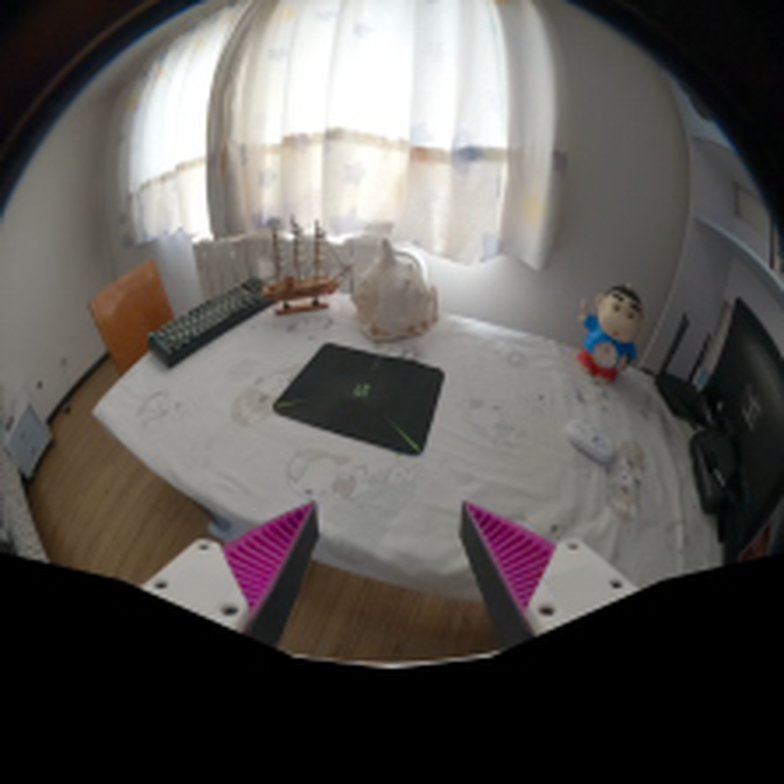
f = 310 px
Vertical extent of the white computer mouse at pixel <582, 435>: 1.0 inches
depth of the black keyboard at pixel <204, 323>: 23.1 inches
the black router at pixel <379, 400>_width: 9.5 inches
